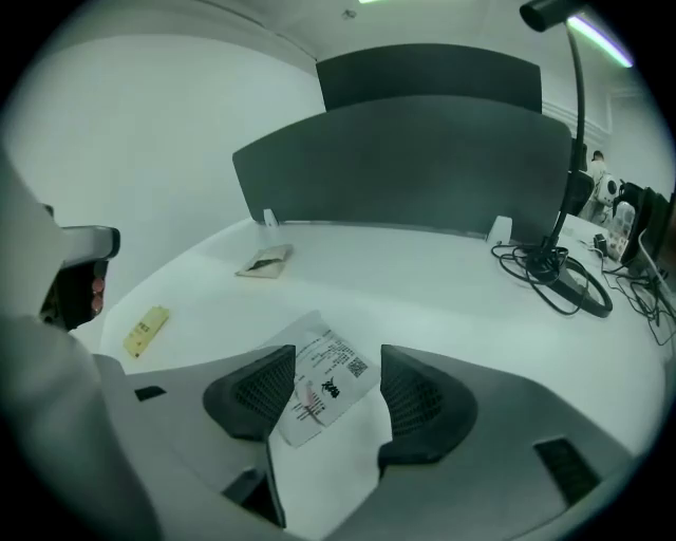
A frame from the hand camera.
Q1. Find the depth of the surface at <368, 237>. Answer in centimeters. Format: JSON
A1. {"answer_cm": 31.4}

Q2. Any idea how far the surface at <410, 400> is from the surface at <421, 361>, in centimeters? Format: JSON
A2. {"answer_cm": 2.3}

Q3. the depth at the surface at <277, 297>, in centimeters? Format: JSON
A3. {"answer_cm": 20.4}

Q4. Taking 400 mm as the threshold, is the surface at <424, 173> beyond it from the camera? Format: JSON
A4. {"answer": false}

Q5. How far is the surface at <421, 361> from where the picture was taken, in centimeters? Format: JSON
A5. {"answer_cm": 7.3}

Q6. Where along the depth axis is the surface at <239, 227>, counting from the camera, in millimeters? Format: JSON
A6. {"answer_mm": 564}

